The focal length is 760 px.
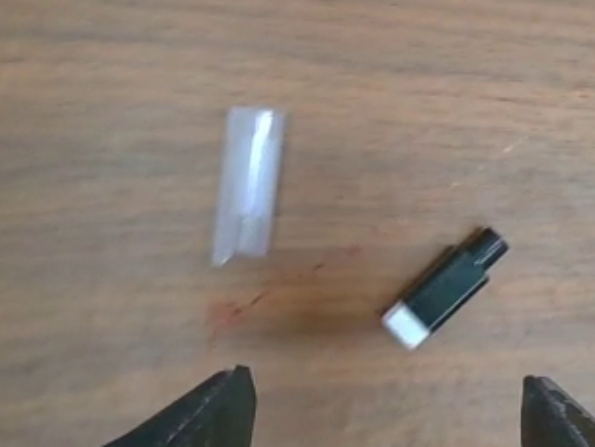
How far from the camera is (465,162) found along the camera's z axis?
0.211 metres

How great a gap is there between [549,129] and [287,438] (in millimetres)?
116

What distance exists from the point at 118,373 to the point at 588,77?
0.156 m

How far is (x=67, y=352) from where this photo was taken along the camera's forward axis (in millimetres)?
219

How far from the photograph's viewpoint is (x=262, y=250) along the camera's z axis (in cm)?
21.4

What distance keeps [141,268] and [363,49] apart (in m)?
0.085

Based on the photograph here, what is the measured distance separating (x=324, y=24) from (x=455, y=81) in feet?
0.127

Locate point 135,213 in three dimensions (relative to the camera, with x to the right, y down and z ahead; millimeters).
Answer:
(-43, -2, 215)

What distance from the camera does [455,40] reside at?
0.209m

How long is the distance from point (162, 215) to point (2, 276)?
0.148ft

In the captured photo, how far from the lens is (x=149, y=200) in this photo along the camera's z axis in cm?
21.5

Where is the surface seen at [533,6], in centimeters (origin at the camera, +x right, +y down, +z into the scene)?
(6.6, -6.1, 20.8)

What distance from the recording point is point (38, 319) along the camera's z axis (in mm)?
218

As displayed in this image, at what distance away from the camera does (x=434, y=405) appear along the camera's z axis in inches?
8.53

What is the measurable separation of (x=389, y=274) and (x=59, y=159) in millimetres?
93

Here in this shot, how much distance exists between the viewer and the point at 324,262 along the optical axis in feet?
0.705

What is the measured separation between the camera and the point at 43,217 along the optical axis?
216mm

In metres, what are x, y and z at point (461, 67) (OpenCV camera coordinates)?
(0.046, -0.043, 0.210)
